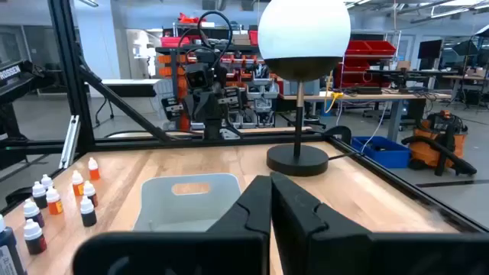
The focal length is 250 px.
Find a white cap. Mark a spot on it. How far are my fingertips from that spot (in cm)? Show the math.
Where the fingertips would meet: pixel (269, 180), depth ≈ 10.9 cm
White cap: pixel (33, 231), depth ≈ 32.2 cm
Forward = object depth − fingertip depth = 32.2 − 10.9 = 21.3 cm
Right of the fingertips ≈ -29.0 cm
Down from the fingertips ≈ 10.4 cm
Total distance = √(forward² + right² + down²) = √(21.3² + (-29.0)² + 10.4²) = 37.5 cm
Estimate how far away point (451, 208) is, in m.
0.422
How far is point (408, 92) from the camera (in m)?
2.707
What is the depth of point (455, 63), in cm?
431.4
